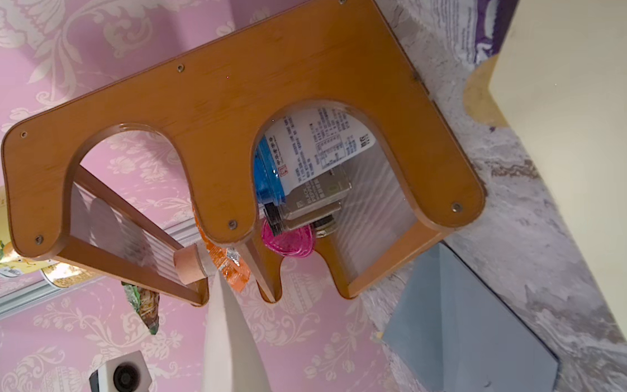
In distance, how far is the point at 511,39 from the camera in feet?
0.440

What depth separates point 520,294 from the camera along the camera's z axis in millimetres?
268

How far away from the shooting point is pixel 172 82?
0.276 metres

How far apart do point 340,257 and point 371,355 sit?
0.721ft

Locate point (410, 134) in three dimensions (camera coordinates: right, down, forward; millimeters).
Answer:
(60, -38, 272)

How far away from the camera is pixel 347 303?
0.812 m

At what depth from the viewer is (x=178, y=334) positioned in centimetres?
77.3

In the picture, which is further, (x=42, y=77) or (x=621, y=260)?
(x=42, y=77)

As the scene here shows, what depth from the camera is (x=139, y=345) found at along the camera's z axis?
29.89 inches

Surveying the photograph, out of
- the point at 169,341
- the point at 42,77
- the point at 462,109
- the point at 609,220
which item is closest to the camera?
the point at 609,220

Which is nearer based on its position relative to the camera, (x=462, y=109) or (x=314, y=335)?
(x=462, y=109)

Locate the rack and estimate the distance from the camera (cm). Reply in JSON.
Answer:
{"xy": [275, 69], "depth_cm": 28.3}

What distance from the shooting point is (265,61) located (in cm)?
28.5

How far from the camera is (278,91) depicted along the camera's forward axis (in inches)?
10.92

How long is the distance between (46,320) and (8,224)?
2.259 ft

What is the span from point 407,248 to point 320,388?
0.521 meters

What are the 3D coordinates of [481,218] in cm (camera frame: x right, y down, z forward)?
(10.7, 1.4, 28.0)

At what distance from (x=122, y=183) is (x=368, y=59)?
1.475 feet
